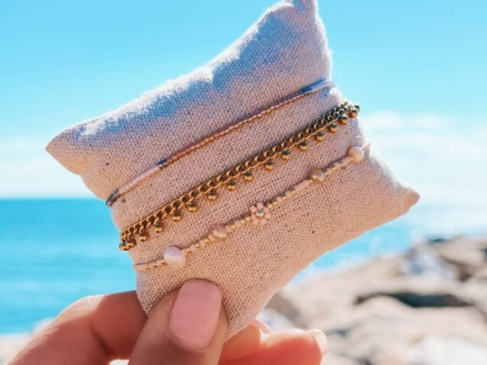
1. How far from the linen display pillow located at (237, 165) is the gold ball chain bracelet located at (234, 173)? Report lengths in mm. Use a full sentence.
The distance from the gold ball chain bracelet located at (234, 173) to the linen display pillow located at (237, 165) is 2 mm.
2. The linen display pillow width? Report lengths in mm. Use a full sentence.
For the linen display pillow, the width is 67 mm.
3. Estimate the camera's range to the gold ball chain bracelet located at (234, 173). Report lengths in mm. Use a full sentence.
By my estimate, the gold ball chain bracelet located at (234, 173) is 232 mm from the camera.
